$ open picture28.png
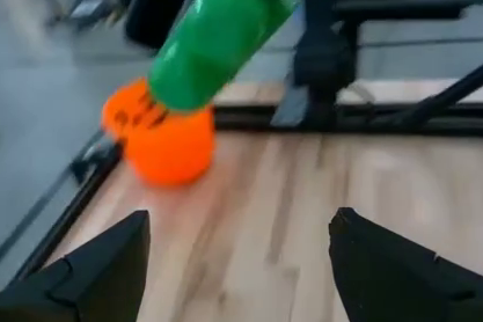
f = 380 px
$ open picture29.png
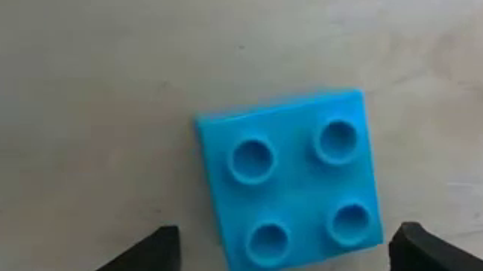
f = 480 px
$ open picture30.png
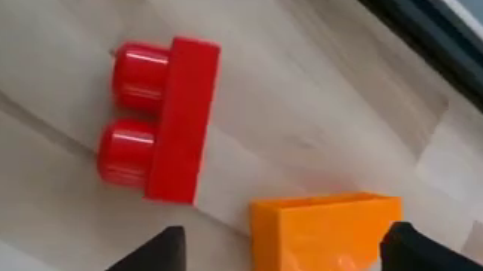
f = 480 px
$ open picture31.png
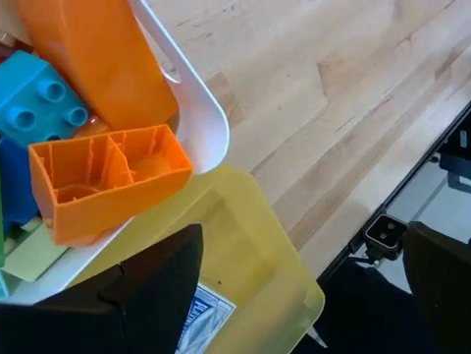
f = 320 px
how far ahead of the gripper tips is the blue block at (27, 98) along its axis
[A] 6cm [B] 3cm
[B]
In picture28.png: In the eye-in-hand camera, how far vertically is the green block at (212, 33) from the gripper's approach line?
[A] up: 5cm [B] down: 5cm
[A]
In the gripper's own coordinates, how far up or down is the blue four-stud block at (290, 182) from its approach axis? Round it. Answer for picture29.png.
up: 2cm
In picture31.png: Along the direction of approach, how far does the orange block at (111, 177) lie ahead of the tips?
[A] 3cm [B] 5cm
[B]
